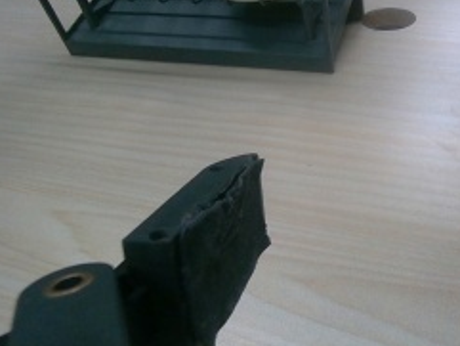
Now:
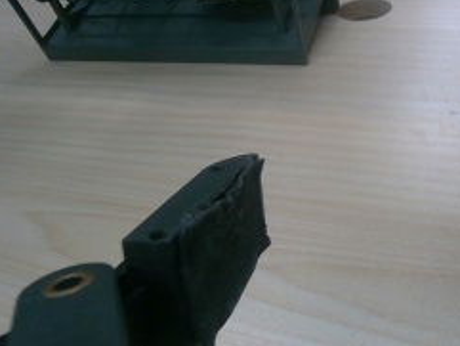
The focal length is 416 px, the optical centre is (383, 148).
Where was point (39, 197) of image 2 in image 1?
[65, 196]
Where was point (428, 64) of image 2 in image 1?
[455, 77]
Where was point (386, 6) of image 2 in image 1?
[410, 17]
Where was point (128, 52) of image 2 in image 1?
[152, 51]
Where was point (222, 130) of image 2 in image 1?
[249, 136]
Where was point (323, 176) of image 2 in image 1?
[354, 188]
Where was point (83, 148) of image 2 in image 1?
[108, 147]
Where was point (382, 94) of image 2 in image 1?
[410, 107]
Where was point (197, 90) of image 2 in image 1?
[222, 93]
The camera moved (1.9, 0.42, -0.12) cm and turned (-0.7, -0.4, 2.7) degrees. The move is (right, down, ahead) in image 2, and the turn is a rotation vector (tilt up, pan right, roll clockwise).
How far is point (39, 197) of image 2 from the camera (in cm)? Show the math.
Match in image 1: (65, 196)
Lens distortion: too large to triangulate
Depth by eye ≈ 21.9 cm
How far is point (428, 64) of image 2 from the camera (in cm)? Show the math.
Match in image 1: (455, 77)
Lens distortion: small
Without the rotation = (455, 77) rotated by (0.7, 0.4, -2.7) degrees = (455, 68)
Disparity in x = 455 − 428 = 27 px
Pixels from centre = 455 − 383 = 72 px
Depth = (focal length × move right − pixels from centre × move ahead) ÷ disparity = (416 × 1.9 − 72 × (-0.12)) ÷ 27 = (790.4 − (-8.64)) ÷ 27 = 799.04 ÷ 27 = 29.6 cm
